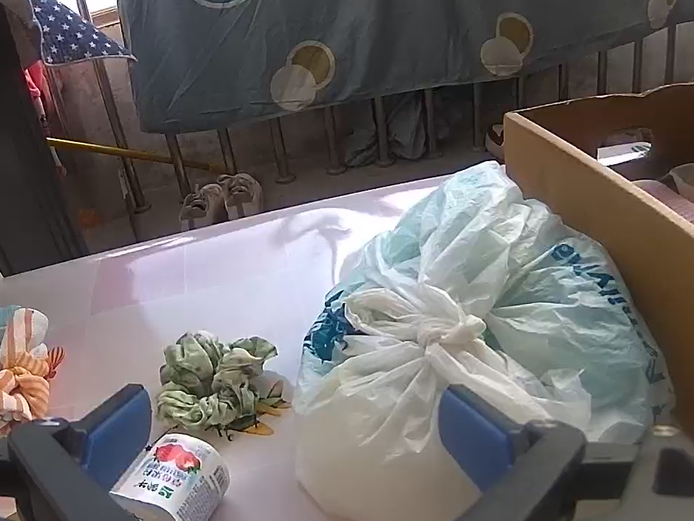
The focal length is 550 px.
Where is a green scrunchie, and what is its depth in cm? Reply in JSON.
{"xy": [216, 381], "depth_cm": 37.8}
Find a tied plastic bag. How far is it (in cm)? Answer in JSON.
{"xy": [437, 344], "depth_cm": 27.0}
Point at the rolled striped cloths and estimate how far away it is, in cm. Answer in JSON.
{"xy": [6, 366], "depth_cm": 40.9}
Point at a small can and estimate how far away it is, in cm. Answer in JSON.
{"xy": [176, 488], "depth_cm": 27.6}
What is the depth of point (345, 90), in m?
1.491
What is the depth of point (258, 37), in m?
1.392
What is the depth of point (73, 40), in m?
0.818
